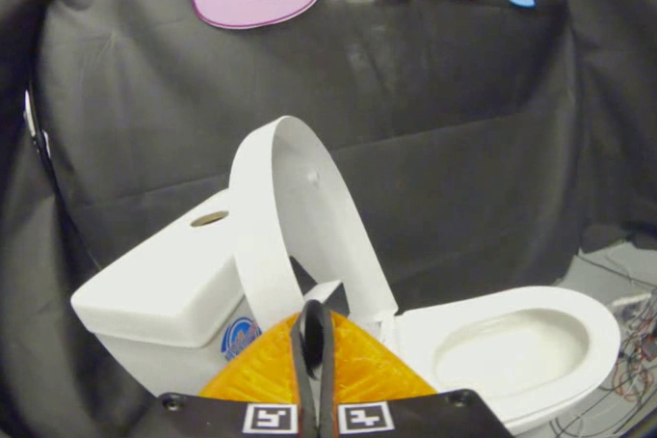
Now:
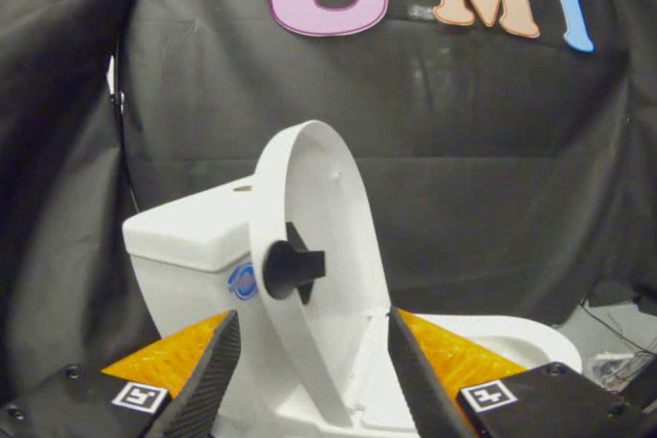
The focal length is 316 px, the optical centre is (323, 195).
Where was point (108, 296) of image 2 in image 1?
[93, 364]
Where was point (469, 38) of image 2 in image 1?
[412, 7]
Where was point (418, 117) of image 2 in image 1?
[375, 98]
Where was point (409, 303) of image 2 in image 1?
[409, 294]
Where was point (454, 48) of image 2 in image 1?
[398, 19]
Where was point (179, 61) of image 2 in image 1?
[99, 82]
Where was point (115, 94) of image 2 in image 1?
[36, 134]
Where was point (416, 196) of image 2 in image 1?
[391, 182]
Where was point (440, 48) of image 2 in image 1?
[383, 22]
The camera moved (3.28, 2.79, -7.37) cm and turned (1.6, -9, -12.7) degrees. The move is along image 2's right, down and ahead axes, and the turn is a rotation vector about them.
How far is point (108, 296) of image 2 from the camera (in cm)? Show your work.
Same point in image 1: (93, 364)
Lens distortion: too large to triangulate
Depth by eye ≈ 47.0 cm
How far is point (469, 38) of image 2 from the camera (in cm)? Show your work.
Same point in image 1: (412, 7)
Lens distortion: too large to triangulate
Depth by eye ≈ 60.2 cm
